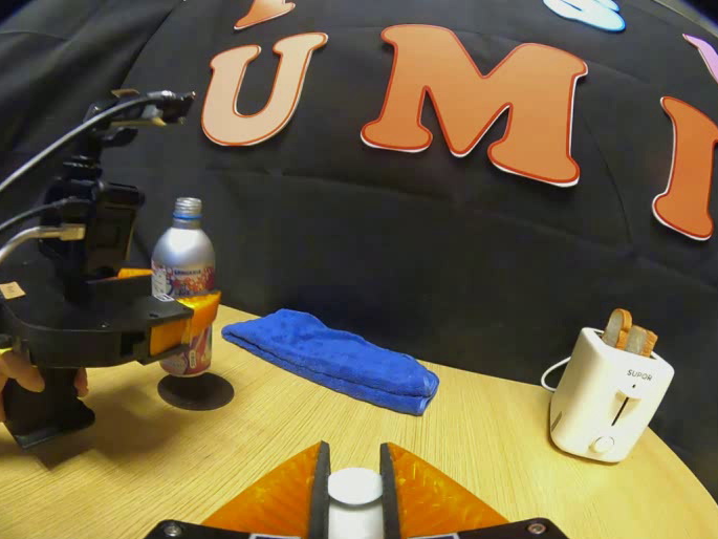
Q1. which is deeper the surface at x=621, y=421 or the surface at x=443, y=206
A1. the surface at x=443, y=206

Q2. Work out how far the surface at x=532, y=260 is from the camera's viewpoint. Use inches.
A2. 20.1 inches

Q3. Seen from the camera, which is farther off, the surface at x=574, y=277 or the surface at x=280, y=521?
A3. the surface at x=574, y=277

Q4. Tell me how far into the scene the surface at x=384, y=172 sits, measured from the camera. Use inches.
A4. 22.5 inches

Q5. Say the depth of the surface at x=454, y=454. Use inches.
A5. 12.9 inches

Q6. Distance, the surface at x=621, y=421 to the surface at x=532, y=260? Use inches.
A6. 12.8 inches

